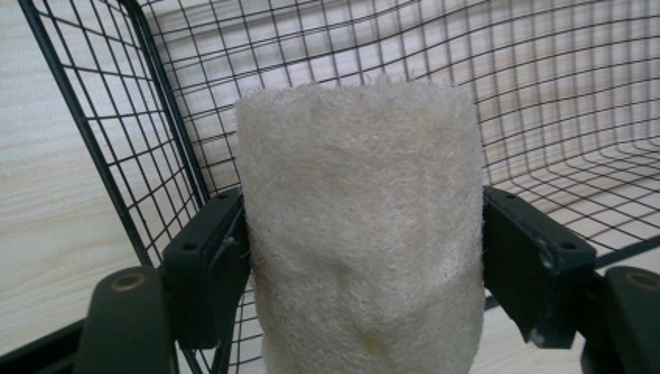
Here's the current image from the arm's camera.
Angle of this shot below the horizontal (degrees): 73
